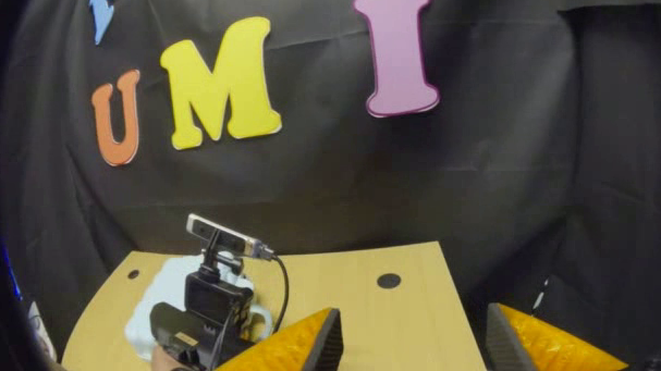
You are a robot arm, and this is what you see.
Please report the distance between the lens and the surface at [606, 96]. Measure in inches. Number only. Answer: 24.2
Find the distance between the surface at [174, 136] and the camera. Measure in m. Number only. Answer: 0.872
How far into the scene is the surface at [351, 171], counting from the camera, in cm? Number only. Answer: 85.5
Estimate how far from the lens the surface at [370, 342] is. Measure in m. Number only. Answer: 0.634
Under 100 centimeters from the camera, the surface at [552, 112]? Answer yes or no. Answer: yes
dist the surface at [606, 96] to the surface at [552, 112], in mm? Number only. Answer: 150
